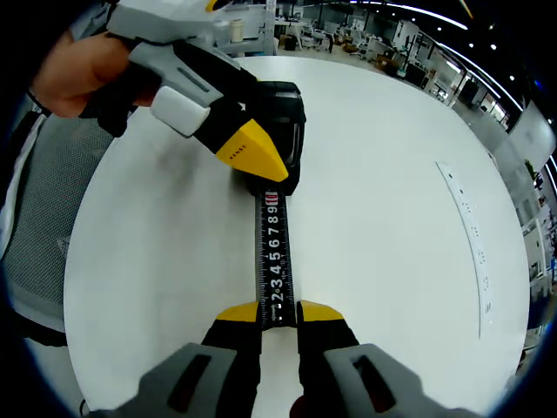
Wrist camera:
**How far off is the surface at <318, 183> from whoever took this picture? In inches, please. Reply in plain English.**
The surface at <318, 183> lies at roughly 7.1 in from the camera.

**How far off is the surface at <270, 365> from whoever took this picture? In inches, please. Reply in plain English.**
The surface at <270, 365> lies at roughly 4.1 in from the camera.

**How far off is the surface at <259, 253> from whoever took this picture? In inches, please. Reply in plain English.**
The surface at <259, 253> lies at roughly 4.9 in from the camera.

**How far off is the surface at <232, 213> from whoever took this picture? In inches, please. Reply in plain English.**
The surface at <232, 213> lies at roughly 6.3 in from the camera.

